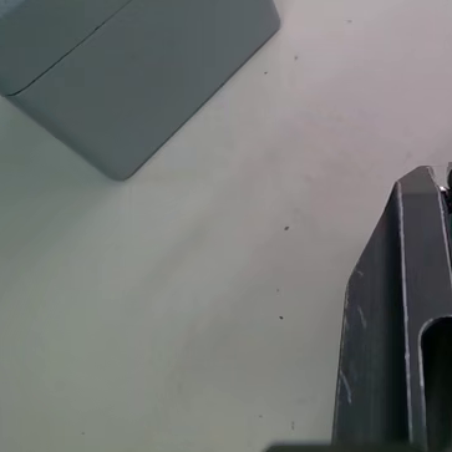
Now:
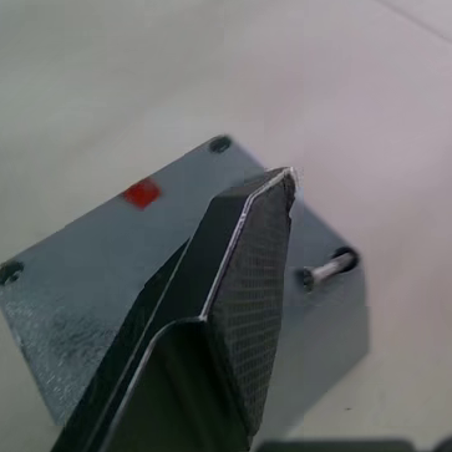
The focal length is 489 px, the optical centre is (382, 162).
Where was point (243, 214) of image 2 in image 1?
on the gripper
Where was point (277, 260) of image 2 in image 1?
on the gripper
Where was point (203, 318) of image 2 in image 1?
on the gripper
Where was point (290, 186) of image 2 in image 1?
on the gripper
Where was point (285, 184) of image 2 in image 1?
on the gripper
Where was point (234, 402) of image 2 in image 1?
on the gripper
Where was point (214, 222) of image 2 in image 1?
on the gripper
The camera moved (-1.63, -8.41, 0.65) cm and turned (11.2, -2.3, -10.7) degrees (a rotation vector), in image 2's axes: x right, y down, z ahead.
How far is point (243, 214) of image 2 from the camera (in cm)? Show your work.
Same point in image 1: it moves with the camera, so can't triangulate
Depth by eye ≈ 7.4 cm
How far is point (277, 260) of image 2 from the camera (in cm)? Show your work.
Same point in image 1: it moves with the camera, so can't triangulate
Depth by eye ≈ 9.2 cm
